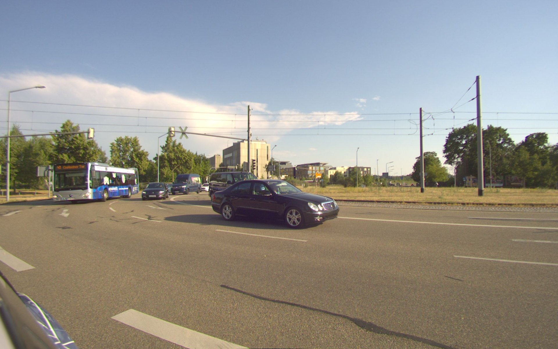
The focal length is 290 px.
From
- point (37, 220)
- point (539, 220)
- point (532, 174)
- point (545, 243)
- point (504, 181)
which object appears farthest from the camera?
point (504, 181)

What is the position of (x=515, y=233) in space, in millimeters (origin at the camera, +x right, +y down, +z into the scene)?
(6155, 1495, 7403)

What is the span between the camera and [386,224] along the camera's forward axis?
372 inches

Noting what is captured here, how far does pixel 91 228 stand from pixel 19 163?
41987 mm

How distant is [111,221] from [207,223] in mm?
4286

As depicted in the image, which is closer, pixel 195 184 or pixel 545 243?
pixel 545 243

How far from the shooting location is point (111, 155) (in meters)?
46.8

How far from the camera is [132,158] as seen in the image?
4569cm

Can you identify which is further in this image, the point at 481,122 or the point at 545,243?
the point at 481,122

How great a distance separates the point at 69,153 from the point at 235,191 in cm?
3643

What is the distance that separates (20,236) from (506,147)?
95125 millimetres

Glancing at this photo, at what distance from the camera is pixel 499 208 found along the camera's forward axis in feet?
43.4

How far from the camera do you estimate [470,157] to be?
75.0 m

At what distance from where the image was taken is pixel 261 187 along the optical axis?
10739 millimetres

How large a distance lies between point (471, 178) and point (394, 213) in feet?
262

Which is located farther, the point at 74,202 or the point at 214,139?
the point at 214,139

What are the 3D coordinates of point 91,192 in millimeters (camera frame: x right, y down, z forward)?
(-13467, 1358, 21283)

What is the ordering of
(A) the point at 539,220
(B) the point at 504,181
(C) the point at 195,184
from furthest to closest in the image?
(B) the point at 504,181 → (C) the point at 195,184 → (A) the point at 539,220

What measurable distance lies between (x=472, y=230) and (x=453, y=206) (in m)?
6.80

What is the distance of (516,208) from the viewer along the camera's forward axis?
41.4 ft

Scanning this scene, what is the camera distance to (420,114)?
30.3 m

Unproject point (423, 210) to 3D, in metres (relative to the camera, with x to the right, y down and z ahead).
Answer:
(6.67, 1.62, 13.03)

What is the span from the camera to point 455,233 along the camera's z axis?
7.66 meters
